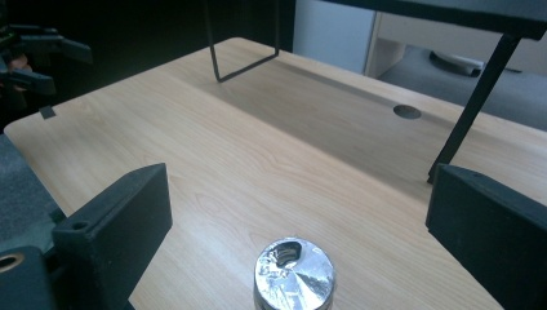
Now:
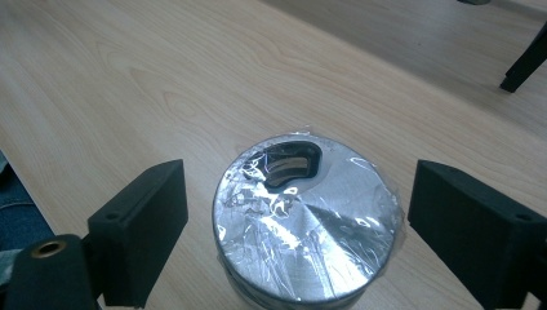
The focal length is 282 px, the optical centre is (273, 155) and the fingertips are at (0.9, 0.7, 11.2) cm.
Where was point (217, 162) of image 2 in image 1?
[237, 245]
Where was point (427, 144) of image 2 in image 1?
[379, 226]
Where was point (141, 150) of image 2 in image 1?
[183, 237]
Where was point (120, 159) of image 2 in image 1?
[170, 245]
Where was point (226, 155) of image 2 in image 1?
[243, 240]
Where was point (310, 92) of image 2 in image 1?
[298, 190]
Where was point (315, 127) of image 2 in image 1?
[302, 217]
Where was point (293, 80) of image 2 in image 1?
[286, 182]
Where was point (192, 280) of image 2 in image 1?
out of view
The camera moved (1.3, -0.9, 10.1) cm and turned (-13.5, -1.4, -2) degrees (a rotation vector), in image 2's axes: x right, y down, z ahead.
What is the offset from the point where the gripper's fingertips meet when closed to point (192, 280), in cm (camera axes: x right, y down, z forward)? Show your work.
Match in image 1: out of view, so can't triangulate
Depth by eye ≈ 21.7 cm
Right of the camera = (x − centre x) × depth / focal length = (192 − 273) × 21.7 / 282 = -6.2 cm
Down from the camera = (y − centre y) × depth / focal length = (280 − 155) × 21.7 / 282 = 9.6 cm
Offset = (right, down, depth) − fingertips = (-6.2, 9.6, 21.7) − (0.9, 0.7, 11.2) = (-7.1, 8.9, 10.5) cm
Would closing now pinch that exact spot? no
